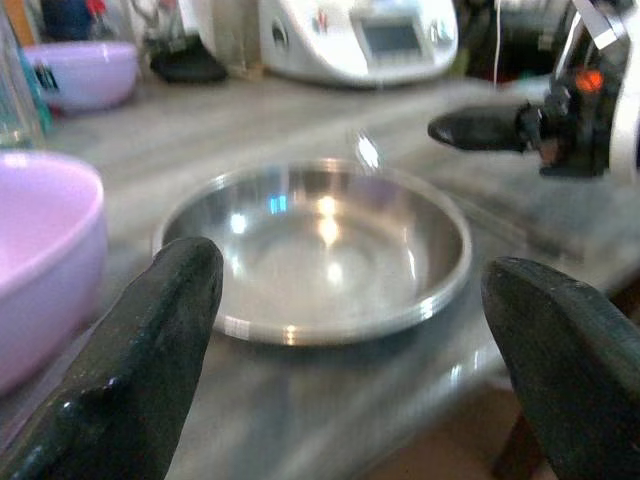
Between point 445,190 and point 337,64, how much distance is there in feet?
1.00

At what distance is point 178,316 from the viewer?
0.07 meters

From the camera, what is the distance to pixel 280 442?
14.7 cm

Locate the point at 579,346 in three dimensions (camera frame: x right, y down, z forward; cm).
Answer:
(4.3, 1.8, 6.7)

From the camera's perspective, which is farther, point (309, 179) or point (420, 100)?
point (420, 100)

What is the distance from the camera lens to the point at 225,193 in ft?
0.81

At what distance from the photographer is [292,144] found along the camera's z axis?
1.314 feet

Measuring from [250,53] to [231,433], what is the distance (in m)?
0.68

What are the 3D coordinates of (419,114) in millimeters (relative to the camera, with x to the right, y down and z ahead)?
(117, -149, 484)

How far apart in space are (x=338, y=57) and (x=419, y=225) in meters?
0.38

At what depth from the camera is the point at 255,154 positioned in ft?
1.25

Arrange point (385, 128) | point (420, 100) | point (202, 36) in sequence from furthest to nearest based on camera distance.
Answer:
1. point (202, 36)
2. point (420, 100)
3. point (385, 128)

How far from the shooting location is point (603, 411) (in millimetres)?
62

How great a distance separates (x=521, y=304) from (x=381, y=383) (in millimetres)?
98

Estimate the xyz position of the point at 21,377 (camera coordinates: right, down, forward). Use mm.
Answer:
(-108, 50, 146)

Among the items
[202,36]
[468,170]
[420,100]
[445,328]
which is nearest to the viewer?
[445,328]

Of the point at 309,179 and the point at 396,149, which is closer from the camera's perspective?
the point at 309,179

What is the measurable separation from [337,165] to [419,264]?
91 millimetres

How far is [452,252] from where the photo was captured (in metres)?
0.21

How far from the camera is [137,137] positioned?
41.8 centimetres

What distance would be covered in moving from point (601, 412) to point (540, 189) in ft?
0.96

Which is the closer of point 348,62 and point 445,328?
point 445,328

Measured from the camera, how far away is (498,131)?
0.24m
